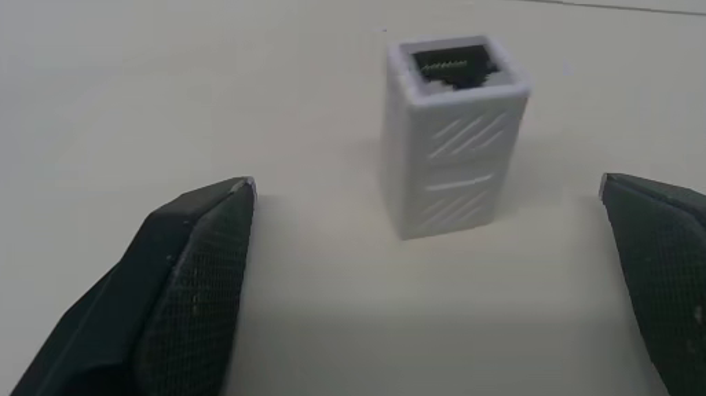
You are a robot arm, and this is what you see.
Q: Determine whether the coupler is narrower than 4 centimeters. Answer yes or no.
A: yes
